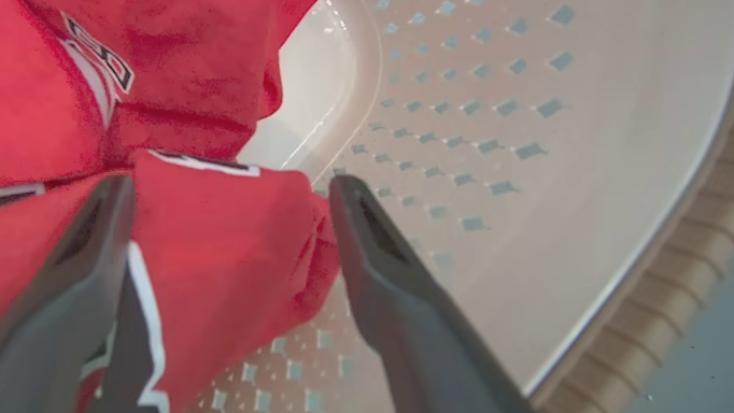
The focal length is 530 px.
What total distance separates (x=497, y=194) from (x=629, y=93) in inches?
1.44

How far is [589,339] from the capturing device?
0.105m

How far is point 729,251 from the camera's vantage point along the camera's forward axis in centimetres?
10.3

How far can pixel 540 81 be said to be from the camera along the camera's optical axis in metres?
0.146

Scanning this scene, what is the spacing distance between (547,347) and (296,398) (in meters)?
0.066

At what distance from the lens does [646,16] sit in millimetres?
122

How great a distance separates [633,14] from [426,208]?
68mm

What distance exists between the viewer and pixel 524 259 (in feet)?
0.410

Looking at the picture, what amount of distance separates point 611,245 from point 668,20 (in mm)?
48

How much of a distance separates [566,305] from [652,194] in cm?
2.7

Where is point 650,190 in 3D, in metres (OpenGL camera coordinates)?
(0.053, 0.004, -0.114)

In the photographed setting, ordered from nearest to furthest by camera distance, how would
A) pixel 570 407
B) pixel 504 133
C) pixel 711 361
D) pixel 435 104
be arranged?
pixel 570 407 → pixel 504 133 → pixel 435 104 → pixel 711 361

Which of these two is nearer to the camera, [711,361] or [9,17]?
[9,17]

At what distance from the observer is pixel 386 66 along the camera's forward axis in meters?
0.206

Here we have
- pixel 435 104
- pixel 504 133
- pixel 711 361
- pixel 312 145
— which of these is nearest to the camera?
pixel 504 133

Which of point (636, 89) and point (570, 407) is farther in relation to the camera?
point (636, 89)

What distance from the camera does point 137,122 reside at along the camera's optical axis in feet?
0.455

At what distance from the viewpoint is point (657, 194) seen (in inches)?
4.43

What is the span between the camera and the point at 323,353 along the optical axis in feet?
0.482

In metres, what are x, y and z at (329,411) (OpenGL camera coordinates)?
(-0.010, -0.050, -0.134)

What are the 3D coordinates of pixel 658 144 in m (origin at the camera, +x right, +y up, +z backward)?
(0.057, 0.013, -0.117)

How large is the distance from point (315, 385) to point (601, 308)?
0.232 ft

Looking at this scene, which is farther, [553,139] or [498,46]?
[498,46]
